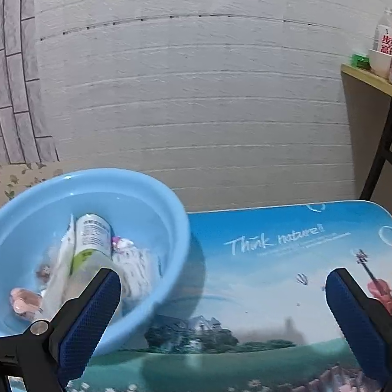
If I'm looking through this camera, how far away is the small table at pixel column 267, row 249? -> 0.348 m
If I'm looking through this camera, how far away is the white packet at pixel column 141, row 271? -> 0.287 m
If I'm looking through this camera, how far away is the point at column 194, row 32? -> 0.605 m
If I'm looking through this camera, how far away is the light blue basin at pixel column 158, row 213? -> 0.300 m
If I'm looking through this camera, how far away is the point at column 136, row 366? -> 0.221 m
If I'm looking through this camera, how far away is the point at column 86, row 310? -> 0.082 m
